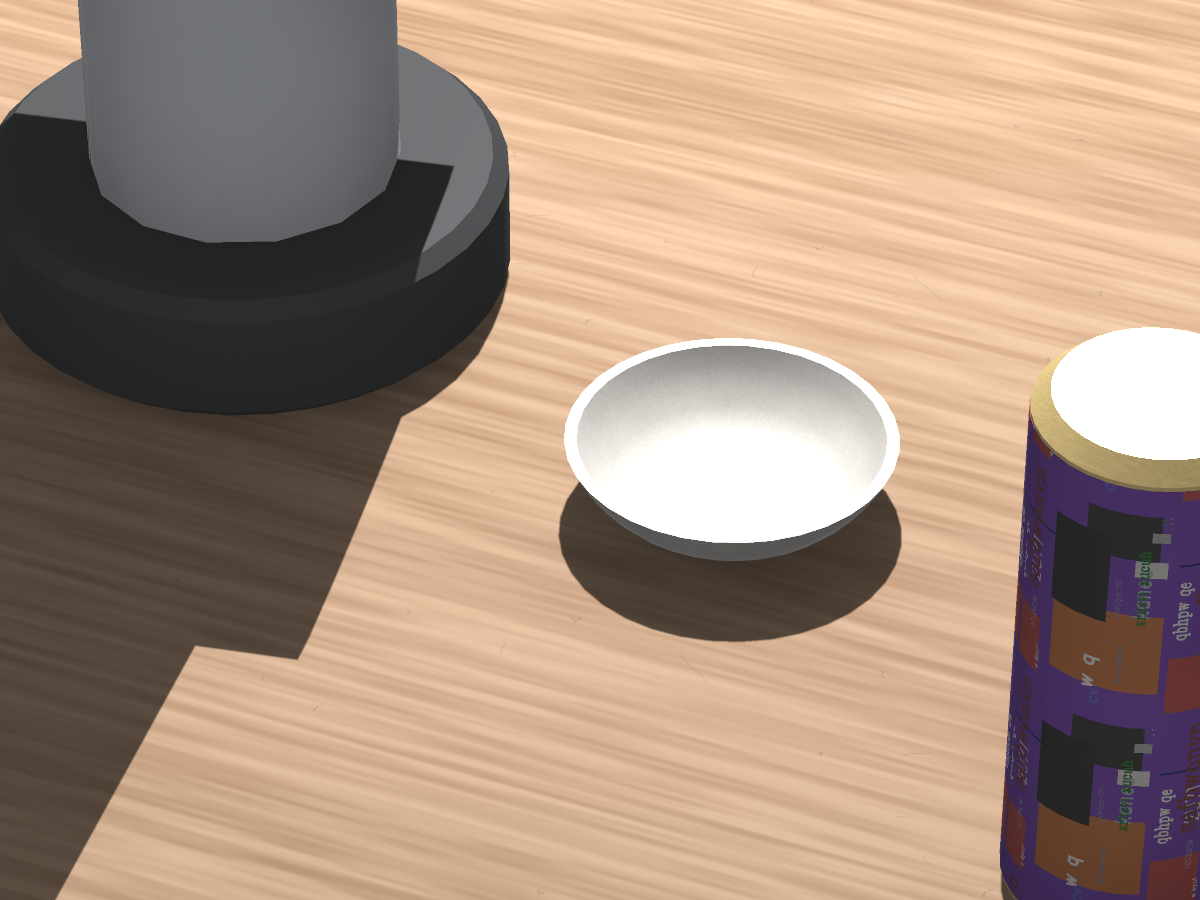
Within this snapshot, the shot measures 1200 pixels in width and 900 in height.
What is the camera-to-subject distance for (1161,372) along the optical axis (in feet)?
3.464

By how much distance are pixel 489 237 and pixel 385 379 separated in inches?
1.77

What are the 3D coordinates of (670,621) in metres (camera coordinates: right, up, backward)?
(0.016, -0.040, -1.202)

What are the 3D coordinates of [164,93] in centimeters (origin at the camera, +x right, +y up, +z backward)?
(-10.5, 8.6, -124.0)

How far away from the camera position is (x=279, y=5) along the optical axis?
122.2cm

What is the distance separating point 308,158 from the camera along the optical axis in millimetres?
1253

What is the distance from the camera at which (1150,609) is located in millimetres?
1051

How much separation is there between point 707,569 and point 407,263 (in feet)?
0.362

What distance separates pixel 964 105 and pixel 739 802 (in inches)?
11.30

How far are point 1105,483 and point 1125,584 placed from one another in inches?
0.99

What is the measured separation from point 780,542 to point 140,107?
192mm

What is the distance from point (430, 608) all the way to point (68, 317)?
0.126m

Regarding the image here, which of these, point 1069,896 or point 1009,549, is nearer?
point 1069,896

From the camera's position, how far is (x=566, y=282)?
1309 millimetres

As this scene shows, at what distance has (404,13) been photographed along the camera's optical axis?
1408mm

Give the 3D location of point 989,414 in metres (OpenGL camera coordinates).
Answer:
(0.096, 0.009, -1.265)

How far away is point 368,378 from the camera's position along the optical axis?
1.263 metres

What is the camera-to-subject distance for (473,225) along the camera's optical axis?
127.2 cm

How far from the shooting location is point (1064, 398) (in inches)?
41.29

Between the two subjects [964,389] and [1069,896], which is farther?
[964,389]
